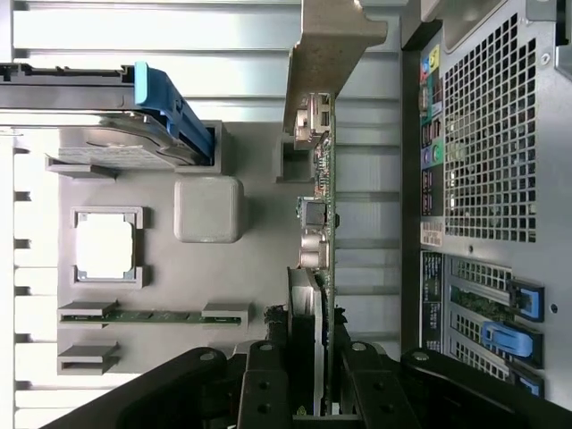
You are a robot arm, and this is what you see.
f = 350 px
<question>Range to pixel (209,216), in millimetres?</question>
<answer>Around 150 millimetres.</answer>
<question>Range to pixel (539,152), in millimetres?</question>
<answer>Around 153 millimetres.</answer>
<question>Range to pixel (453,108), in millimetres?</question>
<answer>Around 228 millimetres.</answer>
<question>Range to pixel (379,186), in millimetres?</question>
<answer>Around 297 millimetres.</answer>
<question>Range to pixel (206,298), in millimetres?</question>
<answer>Around 290 millimetres.</answer>
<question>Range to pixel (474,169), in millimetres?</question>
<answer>Around 209 millimetres.</answer>
